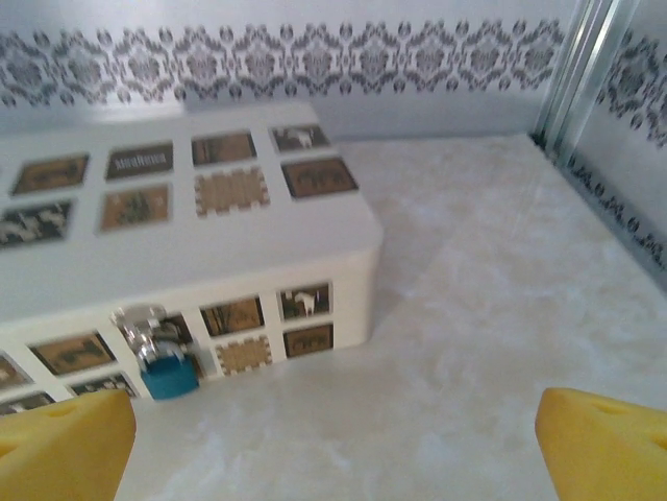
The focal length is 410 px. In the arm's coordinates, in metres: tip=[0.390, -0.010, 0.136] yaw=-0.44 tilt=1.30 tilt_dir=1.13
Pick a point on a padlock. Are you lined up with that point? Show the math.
Padlock: at (168, 373)
Where the gripper would land if it went straight down: below the picture
Error right in the picture ≈ -0.086 m
Error up in the picture ≈ 0.069 m
Picture right, in the arm's axes = (cos(yaw), sin(yaw)) = (cos(-0.44), sin(-0.44)) = (0.905, -0.426)
Picture up, in the arm's axes = (-sin(yaw), cos(yaw)) = (0.426, 0.905)
Move = error right × picture right + error up × picture up = -0.086 × (0.905, -0.426) + 0.069 × (0.426, 0.905) = (-0.048, 0.099) m
Target = tip + move = (0.390, -0.010) + (-0.048, 0.099) = (0.342, 0.089) m
Length of the move = √((-0.048)² + 0.099²) = 0.110 m
Lined up (within 0.02 m)? 0.110 ≥ 0.02, so no
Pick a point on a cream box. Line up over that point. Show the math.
Cream box: at (208, 246)
Where the gripper would land if it went straight down: below the picture
Error right in the picture ≈ -0.060 m
Error up in the picture ≈ 0.104 m
Picture right, in the arm's axes = (cos(yaw), sin(yaw)) = (cos(-0.44), sin(-0.44)) = (0.905, -0.426)
Picture up, in the arm's axes = (-sin(yaw), cos(yaw)) = (0.426, 0.905)
Move = error right × picture right + error up × picture up = -0.060 × (0.905, -0.426) + 0.104 × (0.426, 0.905) = (-0.010, 0.120) m
Target = tip + move = (0.390, -0.010) + (-0.010, 0.120) = (0.380, 0.110) m
Length of the move = √((-0.010)² + 0.120²) = 0.120 m
Lined up already (within 0.02 m)? 0.120 ≥ 0.02, so no
